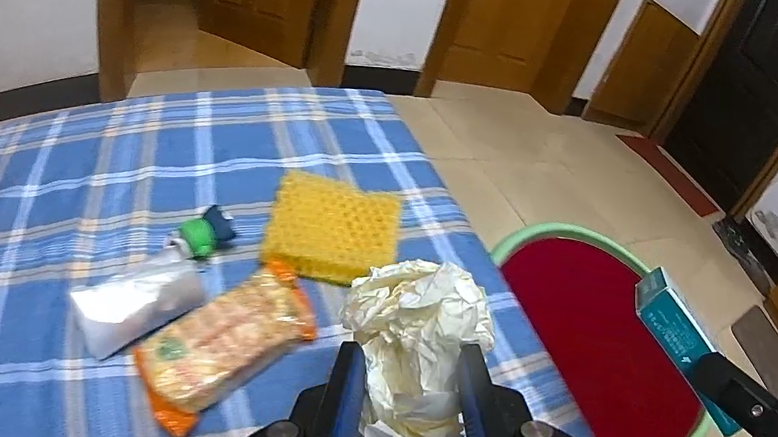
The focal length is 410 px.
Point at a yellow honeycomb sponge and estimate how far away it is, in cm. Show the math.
Position in the image: (330, 225)
Opposite edges: (270, 215), (396, 246)
Apparent span = √((396 - 270)² + (246 - 215)²) = 130 px
Actual span ≈ 7.8 cm
Distance from the camera = focal length × actual span / apparent span = 410 × 7.8 / 130 = 24.6 cm
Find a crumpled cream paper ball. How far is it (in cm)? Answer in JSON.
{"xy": [416, 335], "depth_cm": 11.5}
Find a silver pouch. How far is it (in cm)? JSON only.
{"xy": [134, 302], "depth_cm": 15.9}
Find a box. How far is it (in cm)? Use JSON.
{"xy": [674, 335], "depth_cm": 15.3}
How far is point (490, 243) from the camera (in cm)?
118.9
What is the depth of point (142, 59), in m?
1.45
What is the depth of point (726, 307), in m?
1.37
